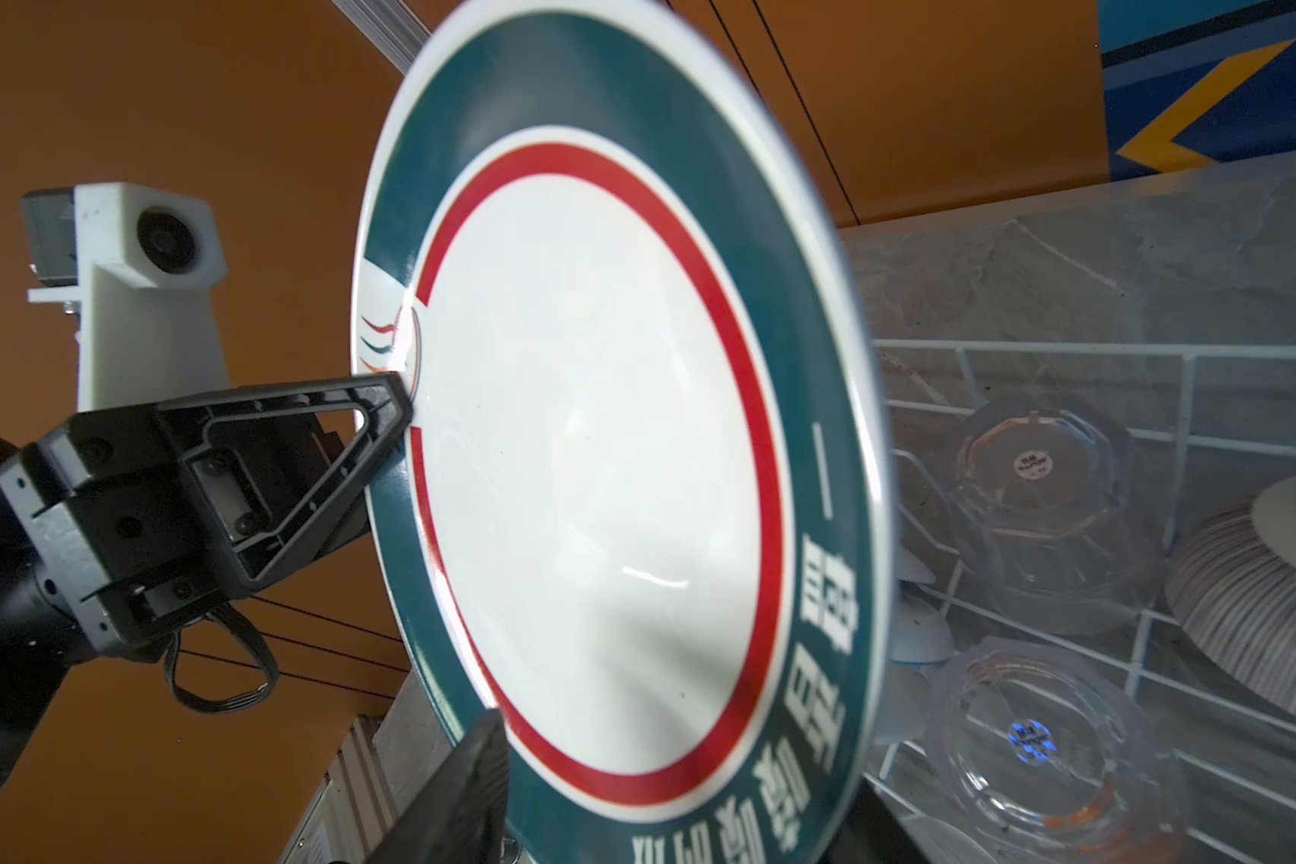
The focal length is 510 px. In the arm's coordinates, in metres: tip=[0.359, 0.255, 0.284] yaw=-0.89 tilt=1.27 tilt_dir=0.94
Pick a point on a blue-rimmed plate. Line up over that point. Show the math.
Blue-rimmed plate: at (633, 500)
Spot straight below the gripper: (671, 742)
Error right in the picture ≈ 0.011 m (measured parallel to the ground, though from here the point appears left of the landing spot)
Error up in the picture ≈ 0.036 m
Picture right, in the arm's axes = (cos(yaw), sin(yaw)) = (cos(-0.89), sin(-0.89)) = (0.629, -0.777)
Picture up, in the arm's axes = (-sin(yaw), cos(yaw)) = (0.777, 0.629)
Move = error right · picture right + error up · picture up = 0.011 · (0.629, -0.777) + 0.036 · (0.777, 0.629) = (0.035, 0.014) m
New position = tip + move = (0.359, 0.255) + (0.035, 0.014) = (0.394, 0.269) m
Distance to move = √(0.035² + 0.014²) = 0.038 m
Lined up before moving (within 0.02 m)? 0.038 ≥ 0.02, so no
